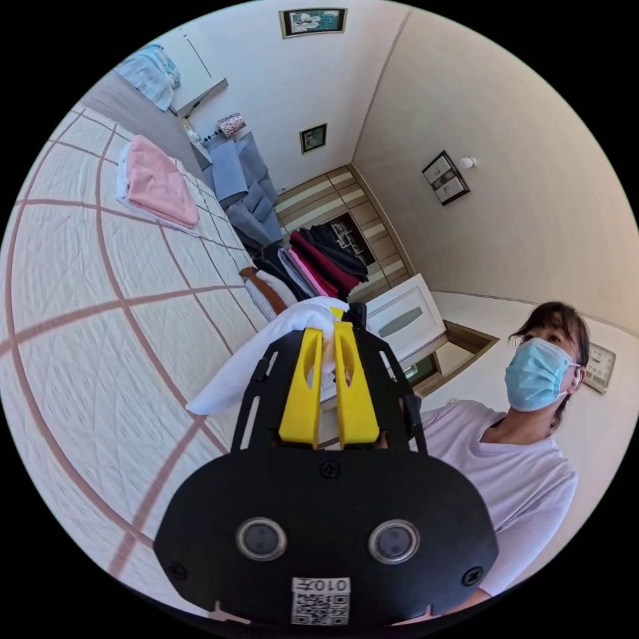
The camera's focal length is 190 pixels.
additional distance point x=482, y=300 beyond point x=188, y=353: 1.97 m
closer to viewer point x=272, y=215 vs point x=381, y=429: Point x=381, y=429
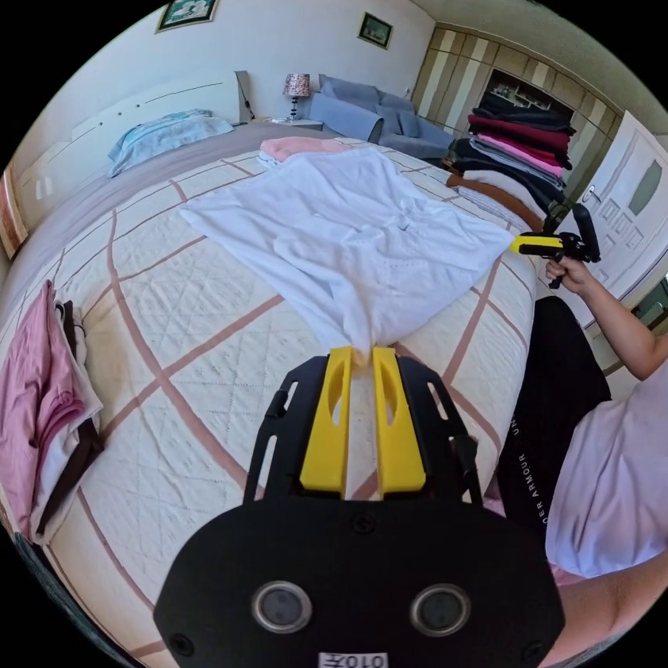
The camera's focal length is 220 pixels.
closer to viewer point x=251, y=436 vs point x=533, y=390: Point x=251, y=436
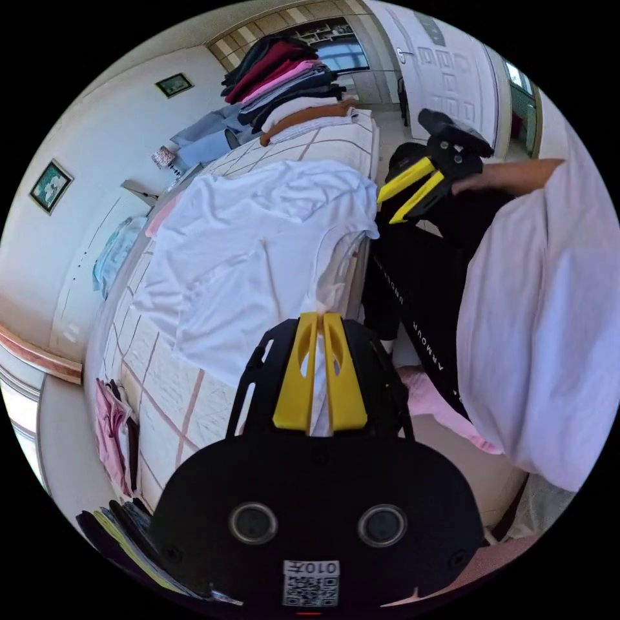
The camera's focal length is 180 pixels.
closer to viewer point x=199, y=405 vs point x=367, y=441: Point x=367, y=441
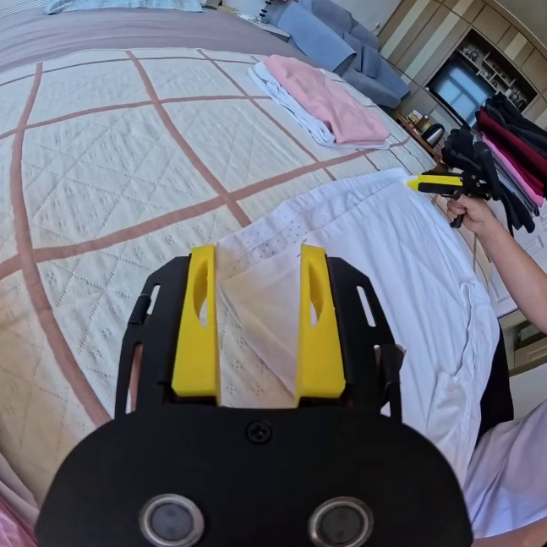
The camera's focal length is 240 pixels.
closer to viewer point x=284, y=125 vs point x=83, y=177: Point x=83, y=177
